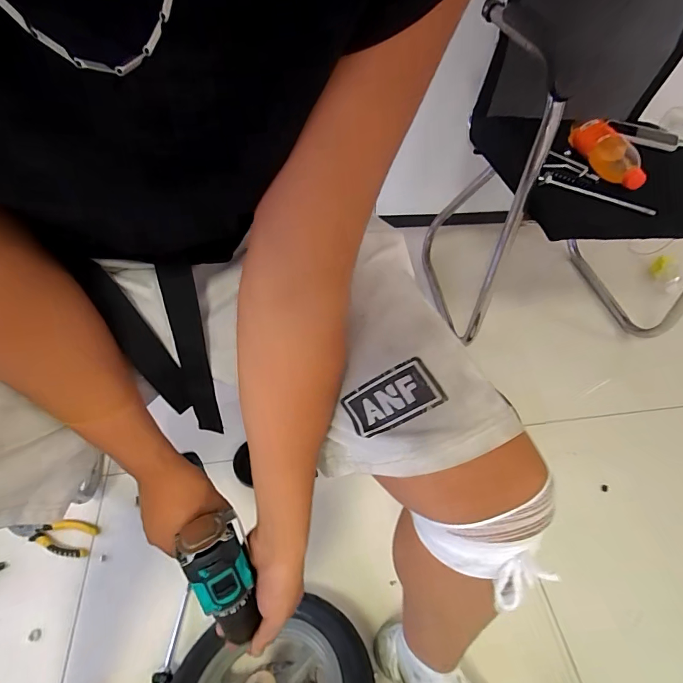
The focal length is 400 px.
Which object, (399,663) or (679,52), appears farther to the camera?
(679,52)

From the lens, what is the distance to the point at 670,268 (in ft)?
3.893

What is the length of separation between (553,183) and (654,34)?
538 millimetres

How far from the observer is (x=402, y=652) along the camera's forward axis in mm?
558

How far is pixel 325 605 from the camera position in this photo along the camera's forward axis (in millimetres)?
629

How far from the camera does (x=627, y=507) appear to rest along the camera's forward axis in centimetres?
121.4

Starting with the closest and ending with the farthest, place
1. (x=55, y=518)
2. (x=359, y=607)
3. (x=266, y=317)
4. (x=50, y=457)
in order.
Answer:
(x=266, y=317) → (x=50, y=457) → (x=55, y=518) → (x=359, y=607)

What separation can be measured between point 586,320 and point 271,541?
1.210 m

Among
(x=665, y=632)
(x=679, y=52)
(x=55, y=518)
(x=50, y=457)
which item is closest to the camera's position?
(x=50, y=457)

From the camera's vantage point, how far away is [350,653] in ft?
1.866

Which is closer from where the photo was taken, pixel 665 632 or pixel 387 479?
pixel 387 479

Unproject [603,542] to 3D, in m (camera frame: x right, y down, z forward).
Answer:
(0.832, 0.637, 1.259)

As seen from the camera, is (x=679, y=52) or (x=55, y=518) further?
(x=679, y=52)

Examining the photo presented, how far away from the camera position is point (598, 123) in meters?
0.743

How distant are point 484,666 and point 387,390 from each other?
668 mm

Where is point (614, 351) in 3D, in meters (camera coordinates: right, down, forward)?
(0.804, 0.029, 1.168)

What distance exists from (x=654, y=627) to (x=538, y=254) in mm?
1168

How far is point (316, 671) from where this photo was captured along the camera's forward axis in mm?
609

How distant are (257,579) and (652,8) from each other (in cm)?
132.4

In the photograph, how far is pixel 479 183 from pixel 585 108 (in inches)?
12.52

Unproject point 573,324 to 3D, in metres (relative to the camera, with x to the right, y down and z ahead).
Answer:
(0.740, -0.053, 1.268)

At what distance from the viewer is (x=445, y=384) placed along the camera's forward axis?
318mm

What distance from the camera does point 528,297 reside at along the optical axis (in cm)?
135.6
